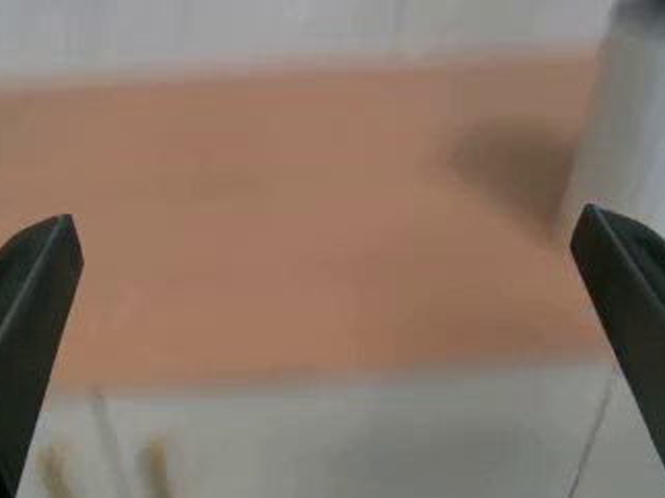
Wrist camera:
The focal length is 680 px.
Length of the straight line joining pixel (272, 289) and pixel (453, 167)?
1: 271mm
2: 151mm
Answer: 1
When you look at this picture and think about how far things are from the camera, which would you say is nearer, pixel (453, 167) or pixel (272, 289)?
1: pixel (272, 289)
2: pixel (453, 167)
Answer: 1
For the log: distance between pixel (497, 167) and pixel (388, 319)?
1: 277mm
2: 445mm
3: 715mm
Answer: 1
